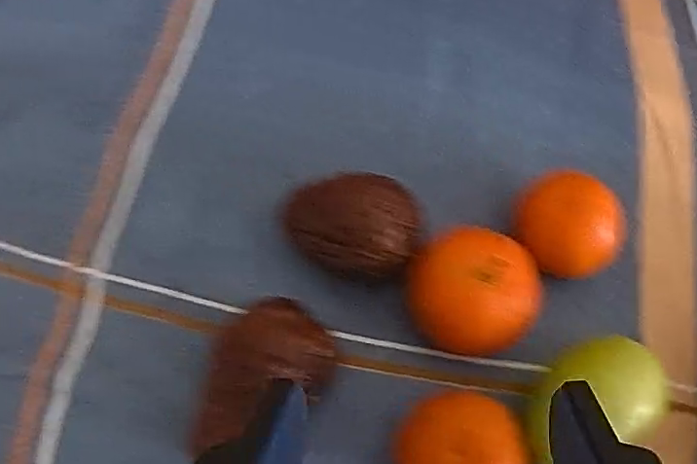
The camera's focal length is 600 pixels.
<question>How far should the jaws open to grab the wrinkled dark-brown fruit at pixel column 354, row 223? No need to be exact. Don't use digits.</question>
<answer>Forty-two millimetres</answer>
